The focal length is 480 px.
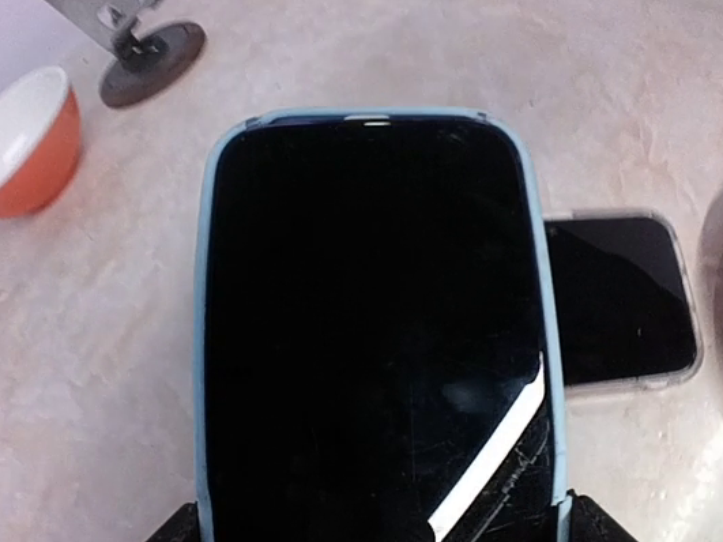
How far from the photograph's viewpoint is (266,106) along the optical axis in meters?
0.269

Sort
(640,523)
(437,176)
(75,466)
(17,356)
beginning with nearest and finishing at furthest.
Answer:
1. (437,176)
2. (640,523)
3. (75,466)
4. (17,356)

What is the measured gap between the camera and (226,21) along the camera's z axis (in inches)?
13.03

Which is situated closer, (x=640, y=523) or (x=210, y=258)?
(x=210, y=258)

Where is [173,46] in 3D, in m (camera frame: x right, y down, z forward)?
(-0.141, -0.168, 0.315)

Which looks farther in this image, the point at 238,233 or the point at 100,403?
the point at 100,403

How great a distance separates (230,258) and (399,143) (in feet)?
0.146

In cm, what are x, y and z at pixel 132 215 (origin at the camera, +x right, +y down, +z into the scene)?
(-13.1, -3.2, 25.4)

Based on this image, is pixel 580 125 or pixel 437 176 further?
pixel 580 125

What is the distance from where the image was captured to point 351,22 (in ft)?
0.960

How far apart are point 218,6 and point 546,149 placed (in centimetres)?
29.4

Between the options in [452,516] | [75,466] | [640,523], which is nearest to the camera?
[452,516]

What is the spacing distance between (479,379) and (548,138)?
6.65 inches

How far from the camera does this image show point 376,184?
103 mm

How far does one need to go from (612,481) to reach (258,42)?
32.7 centimetres

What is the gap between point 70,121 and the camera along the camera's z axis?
10.01 inches

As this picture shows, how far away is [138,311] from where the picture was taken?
0.732 ft

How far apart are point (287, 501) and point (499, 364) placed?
4.9cm

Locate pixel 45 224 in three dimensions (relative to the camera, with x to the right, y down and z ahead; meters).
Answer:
(-0.212, -0.033, 0.274)

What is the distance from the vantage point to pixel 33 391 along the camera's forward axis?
21.8 centimetres

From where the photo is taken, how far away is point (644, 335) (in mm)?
158

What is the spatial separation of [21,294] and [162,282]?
0.118 metres

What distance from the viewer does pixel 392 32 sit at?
279mm
